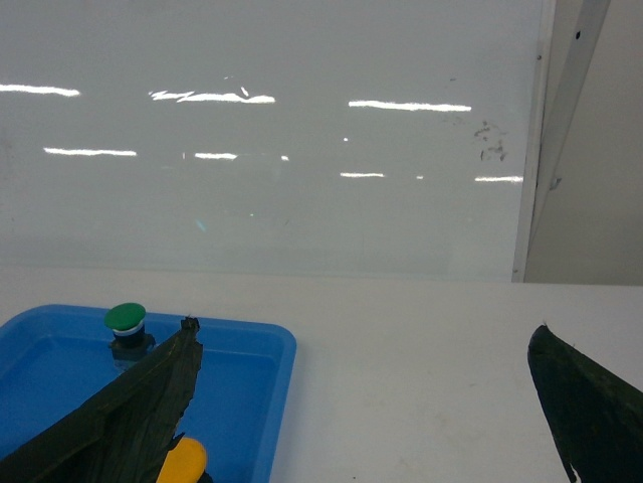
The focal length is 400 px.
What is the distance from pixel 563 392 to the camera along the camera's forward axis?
88 millimetres

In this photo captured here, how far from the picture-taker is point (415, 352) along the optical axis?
48.0 cm

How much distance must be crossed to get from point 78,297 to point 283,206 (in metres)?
0.307

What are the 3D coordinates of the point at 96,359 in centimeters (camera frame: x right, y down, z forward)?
(-25.7, 11.7, 44.2)

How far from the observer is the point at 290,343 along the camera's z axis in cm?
43.6

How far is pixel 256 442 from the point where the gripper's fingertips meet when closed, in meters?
0.312

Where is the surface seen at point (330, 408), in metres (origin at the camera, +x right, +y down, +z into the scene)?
(0.000, 0.156, 0.406)

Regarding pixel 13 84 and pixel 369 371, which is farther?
pixel 13 84

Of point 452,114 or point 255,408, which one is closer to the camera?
point 255,408

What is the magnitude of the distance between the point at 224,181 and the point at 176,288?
0.170 metres

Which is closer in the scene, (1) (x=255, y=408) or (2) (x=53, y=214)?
(1) (x=255, y=408)

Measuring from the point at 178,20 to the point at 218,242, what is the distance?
0.313 meters

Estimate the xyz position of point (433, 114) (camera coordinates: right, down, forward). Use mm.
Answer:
(151, -203, 584)

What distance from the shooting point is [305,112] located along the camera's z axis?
22.71 inches

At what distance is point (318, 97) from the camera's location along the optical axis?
57.2 cm

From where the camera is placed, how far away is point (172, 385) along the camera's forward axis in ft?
0.278

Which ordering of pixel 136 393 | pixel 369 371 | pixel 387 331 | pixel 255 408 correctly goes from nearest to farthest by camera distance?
pixel 136 393
pixel 255 408
pixel 369 371
pixel 387 331

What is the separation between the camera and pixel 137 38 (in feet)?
1.798

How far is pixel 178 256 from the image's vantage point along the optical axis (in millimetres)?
625

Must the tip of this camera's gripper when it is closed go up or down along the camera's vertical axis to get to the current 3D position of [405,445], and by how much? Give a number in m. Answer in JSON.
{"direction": "down", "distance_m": 0.156}

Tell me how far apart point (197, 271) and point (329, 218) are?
220 millimetres

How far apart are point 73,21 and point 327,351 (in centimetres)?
55.7

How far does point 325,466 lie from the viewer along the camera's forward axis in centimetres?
35.3

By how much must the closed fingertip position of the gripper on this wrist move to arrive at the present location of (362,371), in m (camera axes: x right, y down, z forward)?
(0.027, 0.109, 0.348)

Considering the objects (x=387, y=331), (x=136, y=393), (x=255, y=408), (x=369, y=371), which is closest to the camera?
(x=136, y=393)

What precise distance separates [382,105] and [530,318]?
362mm

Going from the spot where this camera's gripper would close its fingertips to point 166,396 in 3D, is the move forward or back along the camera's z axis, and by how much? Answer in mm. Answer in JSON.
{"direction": "back", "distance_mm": 19}
